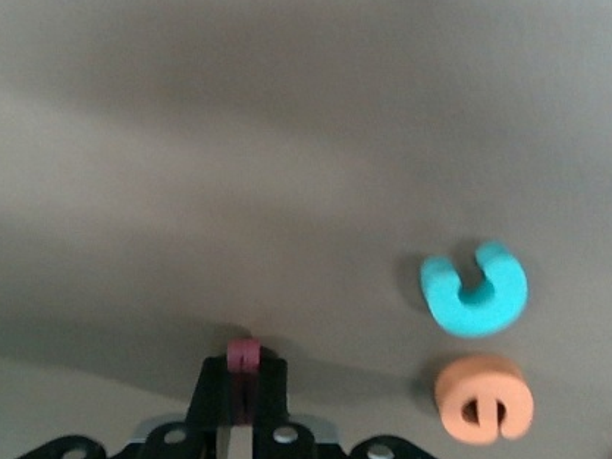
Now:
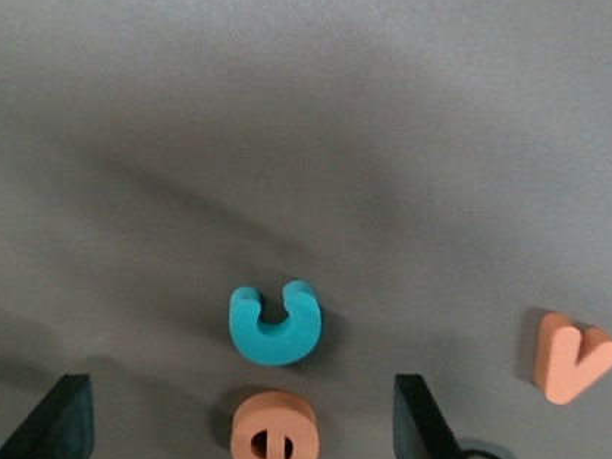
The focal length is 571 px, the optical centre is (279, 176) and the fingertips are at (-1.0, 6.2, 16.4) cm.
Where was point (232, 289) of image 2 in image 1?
[420, 259]
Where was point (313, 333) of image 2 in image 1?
[520, 299]
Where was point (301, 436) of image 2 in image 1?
[513, 398]
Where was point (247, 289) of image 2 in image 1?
[437, 260]
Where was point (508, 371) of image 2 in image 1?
out of view
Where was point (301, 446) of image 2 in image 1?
[514, 408]
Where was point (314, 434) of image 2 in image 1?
[527, 394]
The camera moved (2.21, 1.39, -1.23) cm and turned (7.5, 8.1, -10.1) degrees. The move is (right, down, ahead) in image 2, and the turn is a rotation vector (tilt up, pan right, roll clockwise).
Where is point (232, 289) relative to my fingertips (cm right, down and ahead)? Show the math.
Same point in image 1: (420, 259)
Lens distortion: small
Corrected for the turn = (420, 259) rotated by (-7.5, -8.1, 10.1) degrees = (317, 351)
Parallax in x = 317 - 232 = 85 px
Pixels from centre = 317 - 279 = 38 px
Depth = (focal length * move right - pixels from centre * move ahead) / parallax = (571 * 2.21 - 38 * (-1.23)) / 85 = (1261.91 - (-46.74)) / 85 = 1308.65 / 85 = 15.4 cm
Right of the camera = (x - centre x) * depth / focal length = (232 - 279) * 15.4 / 571 = -1.3 cm
Down from the camera = (y - centre y) * depth / focal length = (289 - 176) * 15.4 / 571 = 3.0 cm
From the fingertips = (right, down, depth) - fingertips = (-1.3, 3.0, 15.4) - (-1.0, 6.2, 16.4) = (-0.3, -3.2, -1.0) cm
Would the fingertips close on that exact spot? no
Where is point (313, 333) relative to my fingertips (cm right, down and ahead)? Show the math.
Same point in image 1: (520, 299)
Lens distortion: small
Corrected for the turn = (520, 299) rotated by (-7.5, -8.1, 10.1) degrees = (407, 406)
Parallax in x = 407 - 313 = 94 px
Pixels from centre = 407 - 279 = 128 px
Depth = (focal length * move right - pixels from centre * move ahead) / parallax = (571 * 2.21 - 128 * (-1.23)) / 94 = (1261.91 - (-157.44)) / 94 = 1419.35 / 94 = 15.1 cm
Right of the camera = (x - centre x) * depth / focal length = (313 - 279) * 15.1 / 571 = 0.9 cm
Down from the camera = (y - centre y) * depth / focal length = (333 - 176) * 15.1 / 571 = 4.2 cm
From the fingertips = (right, down, depth) - fingertips = (0.9, 4.2, 15.1) - (-1.0, 6.2, 16.4) = (1.9, -2.0, -1.3) cm
Would the fingertips close on that exact spot? no
